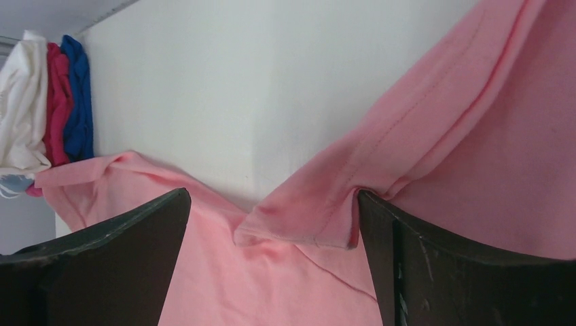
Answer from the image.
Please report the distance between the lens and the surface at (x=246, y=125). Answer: roughly 20.6 cm
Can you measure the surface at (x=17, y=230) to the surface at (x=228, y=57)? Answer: roughly 68.5 cm
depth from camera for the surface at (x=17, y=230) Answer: roughly 60.4 cm
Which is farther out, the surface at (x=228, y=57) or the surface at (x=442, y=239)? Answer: the surface at (x=228, y=57)
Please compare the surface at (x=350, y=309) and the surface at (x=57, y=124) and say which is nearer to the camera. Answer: the surface at (x=350, y=309)
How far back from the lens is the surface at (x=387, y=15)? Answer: roughly 14.0 cm
